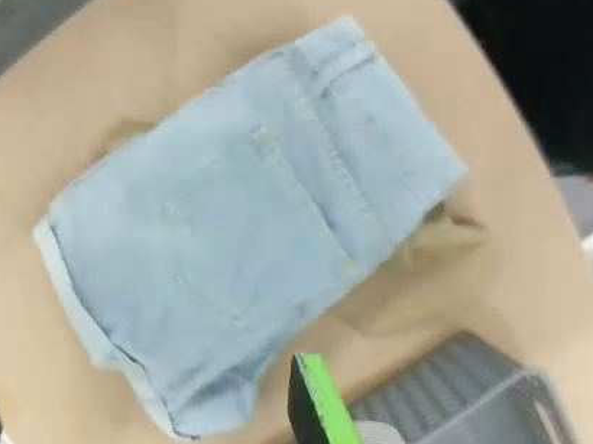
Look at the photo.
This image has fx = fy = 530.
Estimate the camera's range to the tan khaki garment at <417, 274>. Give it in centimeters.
About 39.4 centimeters.

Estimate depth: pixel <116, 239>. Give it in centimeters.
About 33.0 centimeters.

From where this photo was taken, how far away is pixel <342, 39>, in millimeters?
About 308 millimeters.

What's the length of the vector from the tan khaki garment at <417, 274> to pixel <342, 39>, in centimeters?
About 18.5 centimeters.

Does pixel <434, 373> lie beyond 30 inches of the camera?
No.

